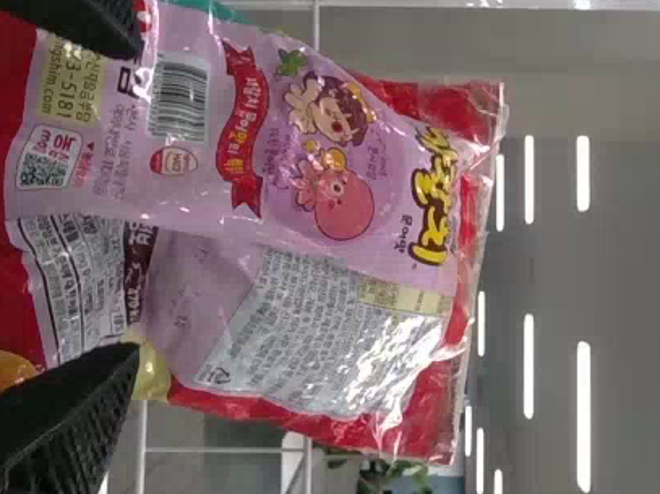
point (282, 363) z-depth: 0.223 metres
point (338, 227) z-depth: 0.219 metres
point (308, 54) z-depth: 0.231 metres
the bag at pixel (305, 206) z-depth: 0.212 metres
